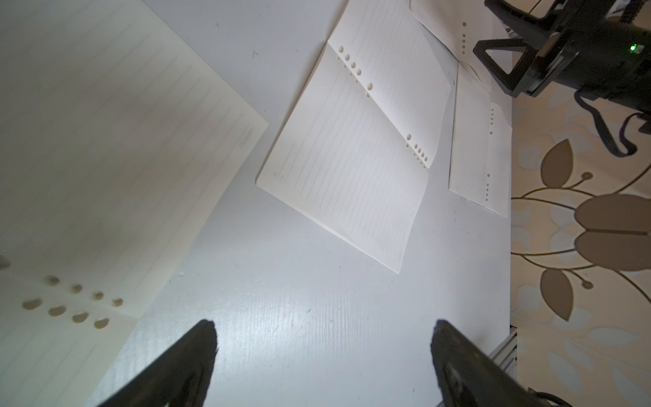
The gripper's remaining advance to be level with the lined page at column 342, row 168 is 16 cm.
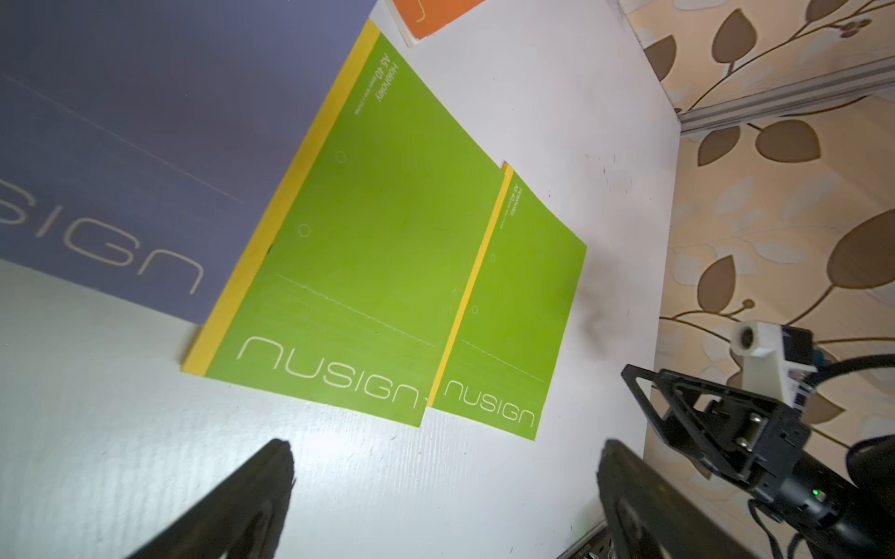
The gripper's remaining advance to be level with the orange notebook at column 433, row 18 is 22 cm.
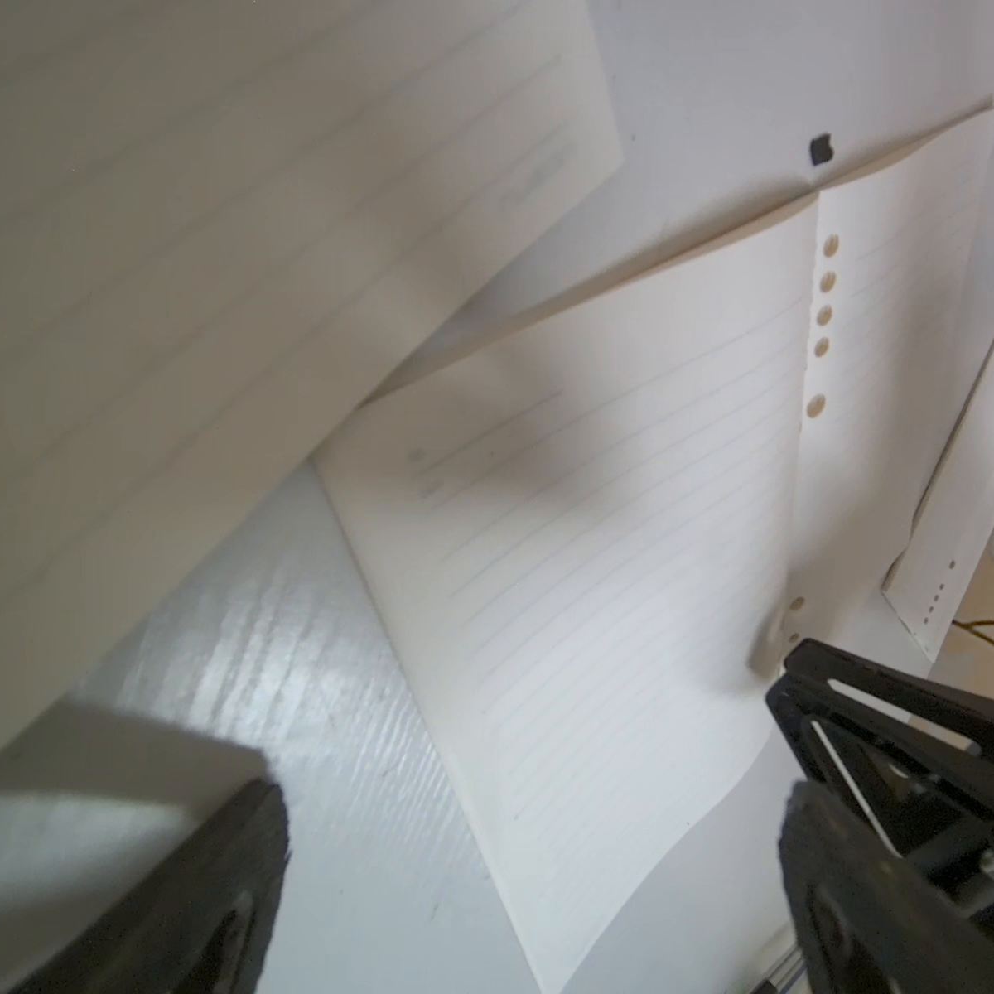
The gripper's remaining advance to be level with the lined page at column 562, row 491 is 5 cm.
